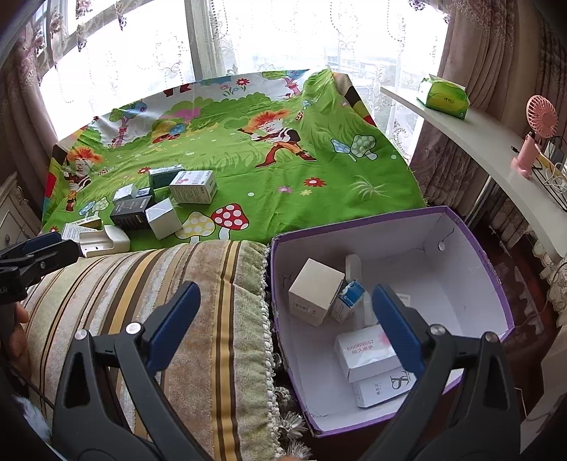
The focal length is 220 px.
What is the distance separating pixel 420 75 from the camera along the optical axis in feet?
1.955

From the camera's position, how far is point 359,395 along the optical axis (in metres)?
0.201

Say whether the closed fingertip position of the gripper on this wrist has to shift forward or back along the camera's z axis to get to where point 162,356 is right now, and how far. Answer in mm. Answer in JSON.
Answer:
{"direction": "back", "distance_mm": 67}

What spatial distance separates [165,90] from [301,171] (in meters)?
0.615

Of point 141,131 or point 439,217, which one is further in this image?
point 141,131

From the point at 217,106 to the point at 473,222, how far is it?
982mm

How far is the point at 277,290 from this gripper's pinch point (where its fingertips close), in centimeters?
11.9

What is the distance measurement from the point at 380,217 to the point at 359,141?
18.8cm

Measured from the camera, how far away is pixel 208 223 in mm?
307

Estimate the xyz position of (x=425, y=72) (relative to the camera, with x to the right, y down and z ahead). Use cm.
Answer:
(55.0, -58.8, 58.3)

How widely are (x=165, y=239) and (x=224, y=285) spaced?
0.170 metres

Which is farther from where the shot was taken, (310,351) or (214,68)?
(214,68)

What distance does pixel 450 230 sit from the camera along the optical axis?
29.9 centimetres

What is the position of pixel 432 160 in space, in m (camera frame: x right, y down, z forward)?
(0.687, -0.283, 0.836)

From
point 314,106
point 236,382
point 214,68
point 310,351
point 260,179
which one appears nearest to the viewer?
point 236,382

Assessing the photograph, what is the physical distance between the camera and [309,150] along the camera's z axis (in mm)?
439

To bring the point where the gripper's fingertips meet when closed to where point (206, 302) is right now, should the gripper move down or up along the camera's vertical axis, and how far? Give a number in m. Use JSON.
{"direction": "down", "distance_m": 0.028}

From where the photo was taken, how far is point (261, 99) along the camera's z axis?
58.8cm

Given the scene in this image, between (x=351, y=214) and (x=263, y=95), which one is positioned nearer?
(x=351, y=214)

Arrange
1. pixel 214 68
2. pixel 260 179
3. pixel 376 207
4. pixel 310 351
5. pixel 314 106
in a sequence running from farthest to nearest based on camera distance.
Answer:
pixel 214 68 → pixel 314 106 → pixel 260 179 → pixel 376 207 → pixel 310 351

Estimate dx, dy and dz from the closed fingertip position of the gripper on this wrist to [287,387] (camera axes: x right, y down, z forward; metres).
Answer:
(-0.001, 0.112, 0.025)

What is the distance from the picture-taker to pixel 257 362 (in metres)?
0.136

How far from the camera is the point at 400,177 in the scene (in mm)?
345

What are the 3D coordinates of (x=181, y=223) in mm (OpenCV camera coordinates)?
(-162, 5, 310)

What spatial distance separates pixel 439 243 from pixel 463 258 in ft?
0.216

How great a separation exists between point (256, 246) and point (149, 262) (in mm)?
128

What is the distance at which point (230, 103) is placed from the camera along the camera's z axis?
23.31 inches
